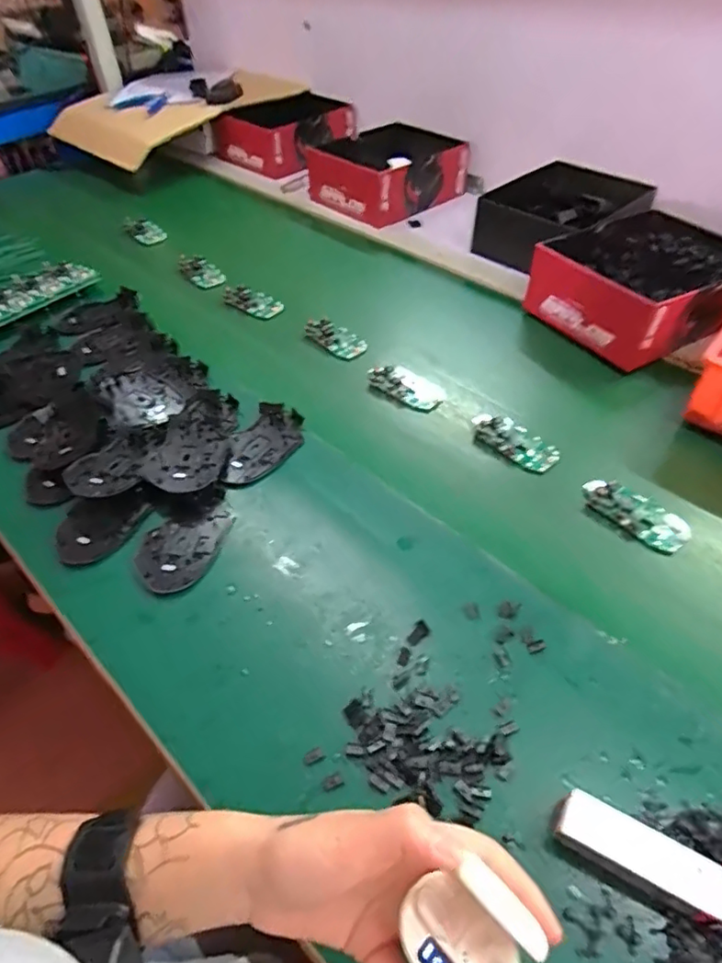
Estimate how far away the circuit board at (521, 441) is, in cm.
60.8
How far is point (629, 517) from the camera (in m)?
0.530
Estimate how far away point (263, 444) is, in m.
0.595
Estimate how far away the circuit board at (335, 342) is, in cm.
74.4
